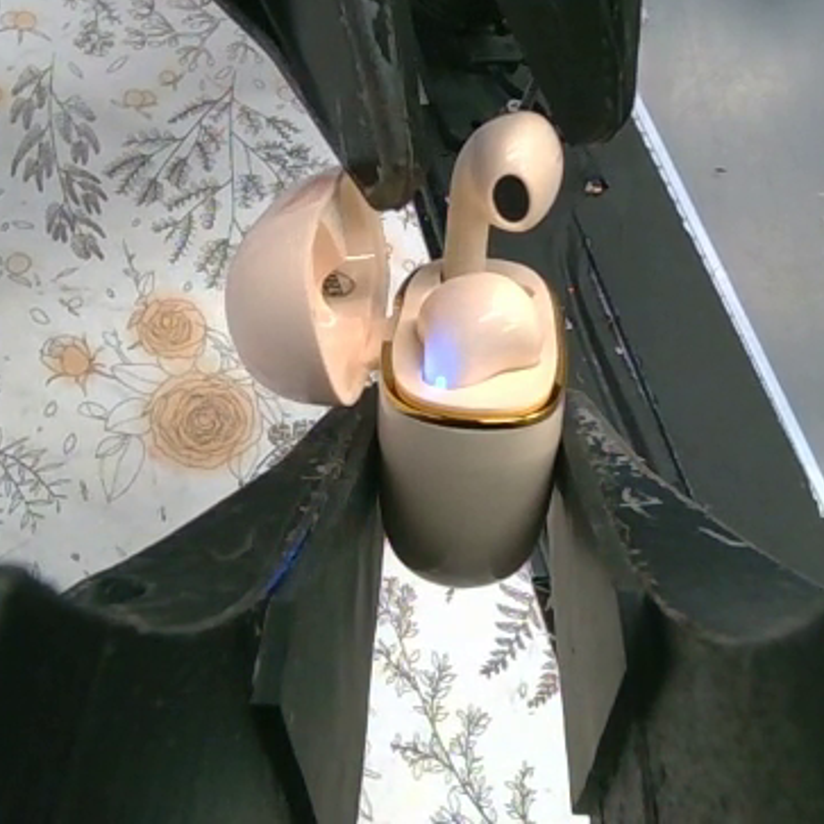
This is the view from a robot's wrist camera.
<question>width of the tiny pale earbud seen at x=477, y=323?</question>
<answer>Around 14 mm.</answer>
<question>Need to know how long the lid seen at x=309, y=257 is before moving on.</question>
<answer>Around 28 mm.</answer>
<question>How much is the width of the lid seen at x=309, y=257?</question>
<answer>Around 19 mm.</answer>
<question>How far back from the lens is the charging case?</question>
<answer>Around 109 mm.</answer>
